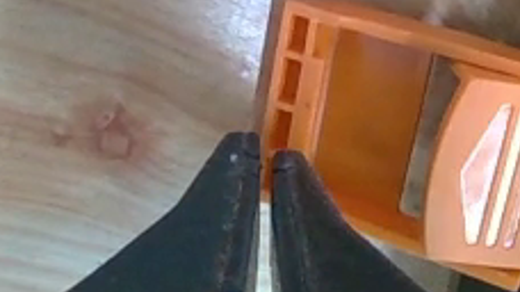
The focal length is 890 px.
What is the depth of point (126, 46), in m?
0.15
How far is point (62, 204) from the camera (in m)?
0.15
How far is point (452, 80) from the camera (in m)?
0.14
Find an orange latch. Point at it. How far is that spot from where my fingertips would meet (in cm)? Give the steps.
Where the fingertips would meet: pixel (260, 167), depth ≈ 14.9 cm
Orange latch: pixel (354, 69), depth ≈ 14.8 cm
Ahead = object depth - fingertip depth = 14.8 - 14.9 = -0.1 cm
Right of the fingertips ≈ 1.6 cm
Down from the fingertips ≈ -1.6 cm
Total distance = √(ahead² + right² + down²) = √((-0.1)² + 1.6² + (-1.6)²) = 2.3 cm
